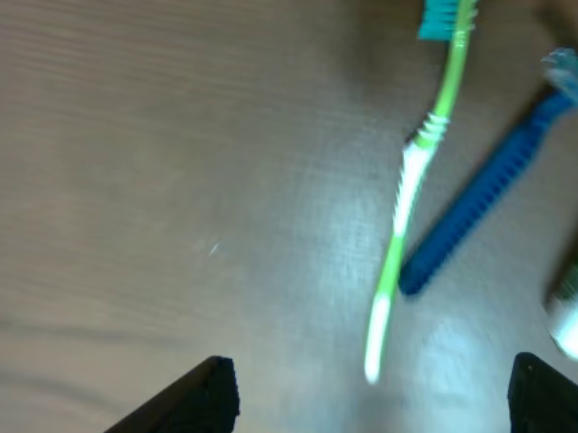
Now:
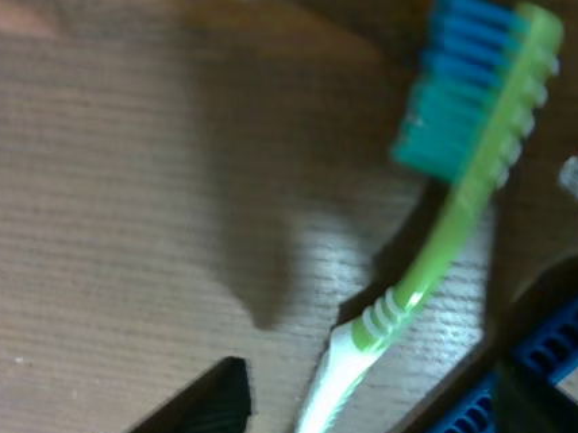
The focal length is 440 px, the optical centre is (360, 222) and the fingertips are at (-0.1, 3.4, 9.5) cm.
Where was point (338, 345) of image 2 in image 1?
[409, 151]
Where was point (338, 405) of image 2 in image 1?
[415, 187]
